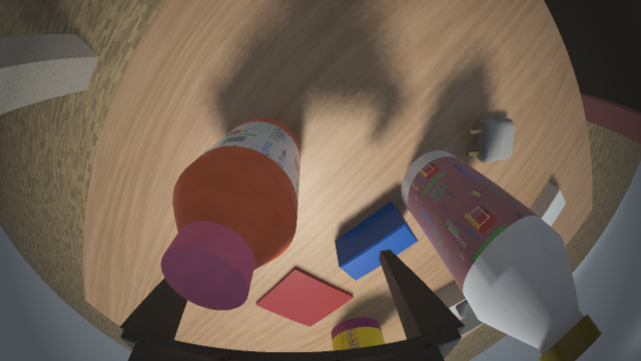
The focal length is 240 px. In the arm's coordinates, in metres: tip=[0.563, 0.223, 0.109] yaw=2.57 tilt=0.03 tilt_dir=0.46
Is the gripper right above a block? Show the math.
Block: at (373, 240)
Spot straight below the gripper: (293, 191)
Error right in the picture ≈ 0.060 m
Error up in the picture ≈ -0.028 m
Picture right, in the arm's axes = (cos(yaw), sin(yaw)) = (cos(2.57), sin(2.57)) = (-0.841, 0.541)
Picture up, in the arm's axes = (-sin(yaw), cos(yaw)) = (-0.541, -0.841)
Move = error right × picture right + error up × picture up = 0.060 × (-0.841, 0.541) + (-0.028) × (-0.541, -0.841) = (-0.035, 0.056) m
New position = tip + move = (0.563, 0.223) + (-0.035, 0.056) = (0.528, 0.279) m
Distance to move = √((-0.035)² + 0.056²) = 0.066 m
Lined up (within 0.02 m)? 0.066 ≥ 0.02, so no
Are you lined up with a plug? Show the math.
Plug: at (493, 139)
Spot straight below the gripper: (293, 191)
Error right in the picture ≈ 0.164 m
Error up in the picture ≈ 0.051 m
Picture right, in the arm's axes = (cos(yaw), sin(yaw)) = (cos(2.57), sin(2.57)) = (-0.841, 0.541)
Picture up, in the arm's axes = (-sin(yaw), cos(yaw)) = (-0.541, -0.841)
Move = error right × picture right + error up × picture up = 0.164 × (-0.841, 0.541) + 0.051 × (-0.541, -0.841) = (-0.166, 0.046) m
New position = tip + move = (0.563, 0.223) + (-0.166, 0.046) = (0.397, 0.269) m
Distance to move = √((-0.166)² + 0.046²) = 0.172 m
Lined up (within 0.02 m)? 0.172 ≥ 0.02, so no
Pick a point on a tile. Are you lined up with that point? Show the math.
Tile: at (303, 298)
Spot straight below the gripper: (293, 191)
Error right in the picture ≈ 0.004 m
Error up in the picture ≈ -0.128 m
Picture right, in the arm's axes = (cos(yaw), sin(yaw)) = (cos(2.57), sin(2.57)) = (-0.841, 0.541)
Picture up, in the arm's axes = (-sin(yaw), cos(yaw)) = (-0.541, -0.841)
Move = error right × picture right + error up × picture up = 0.004 × (-0.841, 0.541) + (-0.128) × (-0.541, -0.841) = (0.066, 0.110) m
New position = tip + move = (0.563, 0.223) + (0.066, 0.110) = (0.629, 0.333) m
Distance to move = √(0.066² + 0.110²) = 0.128 m
Lined up (within 0.02 m)? 0.128 ≥ 0.02, so no
